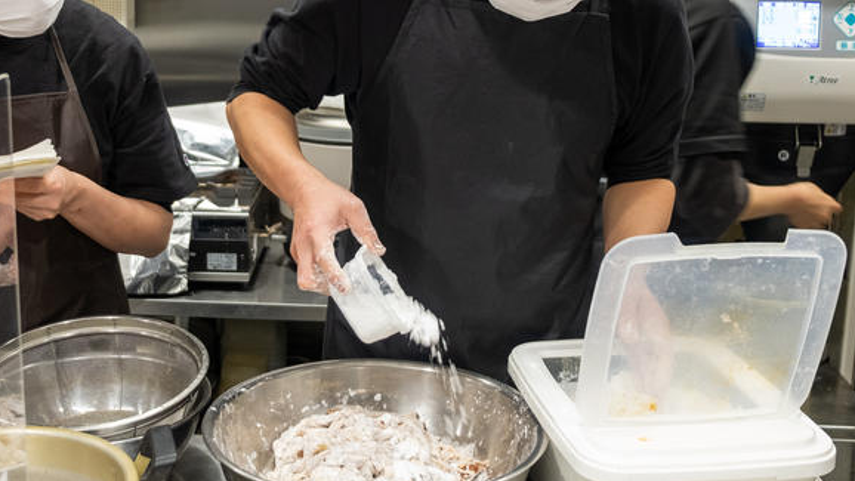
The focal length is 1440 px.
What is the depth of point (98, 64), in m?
2.002
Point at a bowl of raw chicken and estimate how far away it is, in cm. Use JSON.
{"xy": [374, 458], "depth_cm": 152.8}
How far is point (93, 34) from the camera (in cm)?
200.7
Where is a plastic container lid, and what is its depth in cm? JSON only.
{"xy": [659, 440], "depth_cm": 145.1}
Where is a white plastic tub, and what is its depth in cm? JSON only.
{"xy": [666, 475], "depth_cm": 140.6}
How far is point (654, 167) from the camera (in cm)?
190.9
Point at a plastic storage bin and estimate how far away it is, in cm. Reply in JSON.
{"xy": [685, 403], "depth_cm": 148.0}
